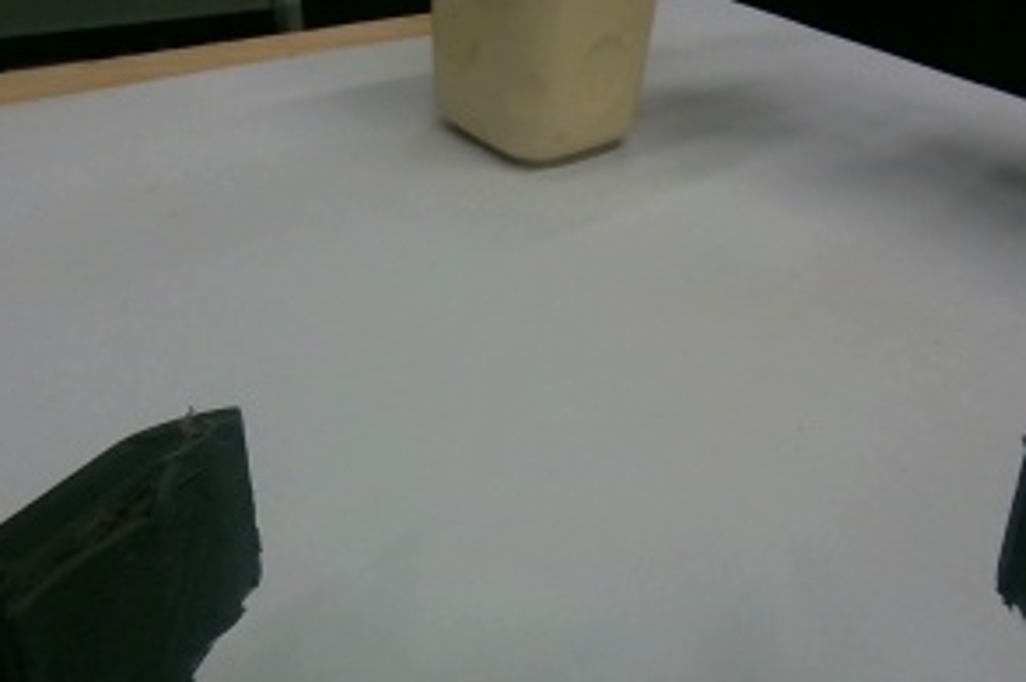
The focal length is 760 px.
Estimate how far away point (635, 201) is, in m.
0.345
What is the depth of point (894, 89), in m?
0.512
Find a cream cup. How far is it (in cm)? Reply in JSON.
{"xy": [544, 75], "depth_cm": 32.5}
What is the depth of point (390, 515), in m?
0.196
